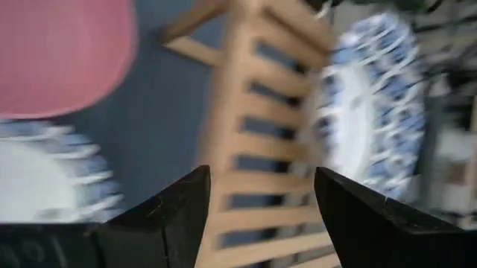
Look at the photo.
(1) On which side, left or right, of the fingers is the red bowl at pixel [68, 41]?
[A] right
[B] left
Solution: B
(2) To get the red bowl straight ahead of the gripper, up or down in its camera view?
[A] down
[B] up
Solution: B
(3) How much more forward travel do the fingers need to be level with the red bowl?
[A] 0.130 meters
[B] 0.089 meters
Solution: A
